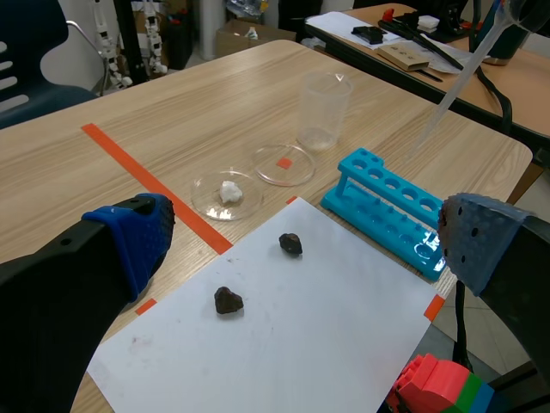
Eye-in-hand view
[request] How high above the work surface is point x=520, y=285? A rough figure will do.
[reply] ~25 centimeters.
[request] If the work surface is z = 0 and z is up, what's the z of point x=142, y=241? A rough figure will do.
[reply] ~23 centimeters.
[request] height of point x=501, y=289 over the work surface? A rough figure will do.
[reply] ~24 centimeters.
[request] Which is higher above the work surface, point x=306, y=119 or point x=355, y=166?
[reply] Point x=355, y=166.
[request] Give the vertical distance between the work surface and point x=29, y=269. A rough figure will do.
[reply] ~25 centimeters.
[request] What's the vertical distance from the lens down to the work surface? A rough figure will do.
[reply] ~31 centimeters.
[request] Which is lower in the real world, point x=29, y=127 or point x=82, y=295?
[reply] Point x=29, y=127.
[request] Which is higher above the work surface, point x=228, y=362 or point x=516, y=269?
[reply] Point x=516, y=269.
